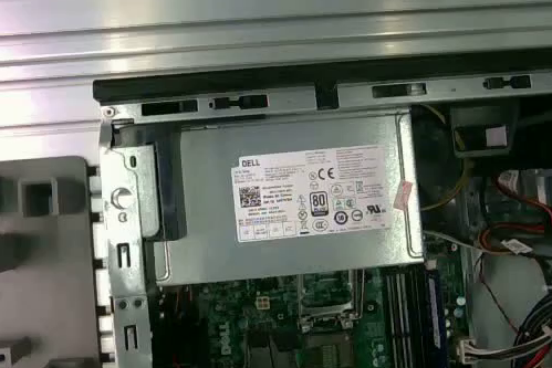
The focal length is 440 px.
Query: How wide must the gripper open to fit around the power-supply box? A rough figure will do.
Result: It's about 8 cm across.
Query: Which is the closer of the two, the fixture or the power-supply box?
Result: Pretty sure it's the power-supply box.
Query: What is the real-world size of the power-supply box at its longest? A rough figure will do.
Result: Approximately 12 cm.
